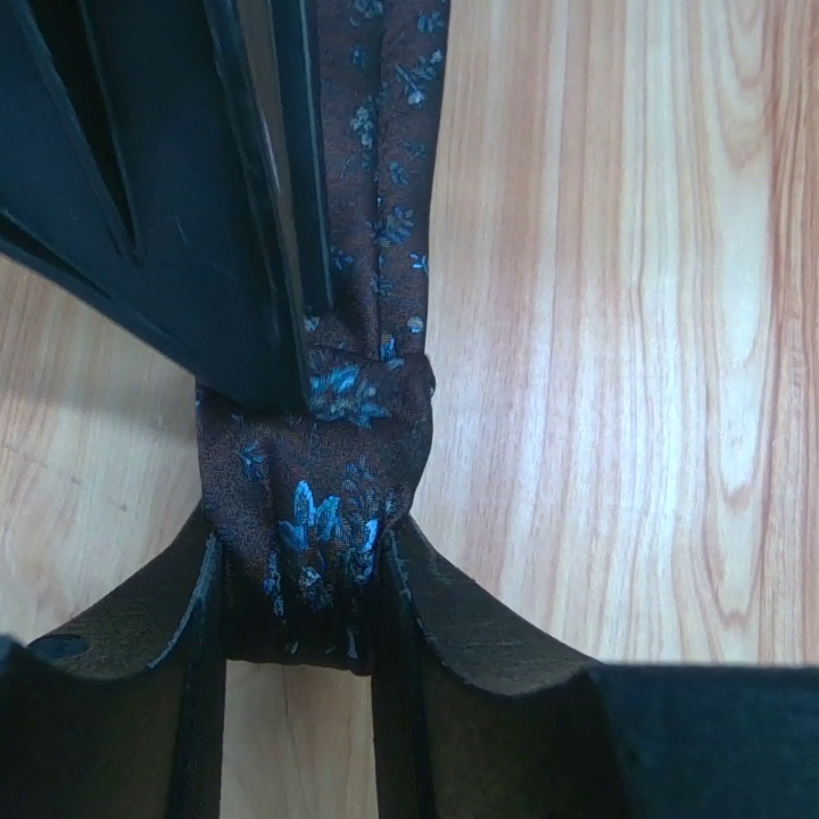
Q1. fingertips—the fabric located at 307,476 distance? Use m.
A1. 0.033

